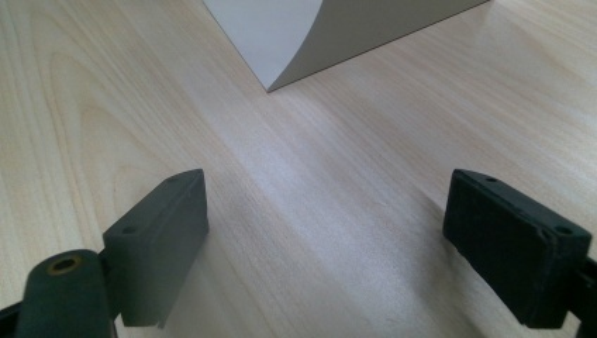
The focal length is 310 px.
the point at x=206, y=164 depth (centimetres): 11.7
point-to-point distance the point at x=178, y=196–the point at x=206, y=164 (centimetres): 4.4
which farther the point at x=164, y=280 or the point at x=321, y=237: point at x=321, y=237
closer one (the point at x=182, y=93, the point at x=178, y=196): point at x=178, y=196
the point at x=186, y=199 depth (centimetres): 7.6
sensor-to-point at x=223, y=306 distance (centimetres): 9.2
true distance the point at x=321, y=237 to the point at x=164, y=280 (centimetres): 5.2
